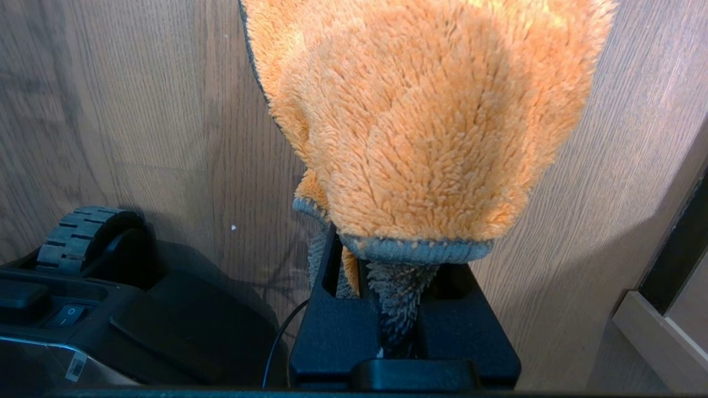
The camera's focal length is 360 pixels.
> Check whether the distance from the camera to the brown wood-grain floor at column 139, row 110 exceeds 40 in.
No
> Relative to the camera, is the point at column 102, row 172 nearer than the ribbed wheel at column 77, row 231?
No
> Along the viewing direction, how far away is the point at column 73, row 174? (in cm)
47.5 cm
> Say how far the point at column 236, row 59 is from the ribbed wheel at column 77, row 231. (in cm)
26.7 cm
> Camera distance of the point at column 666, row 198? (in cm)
43.6 cm
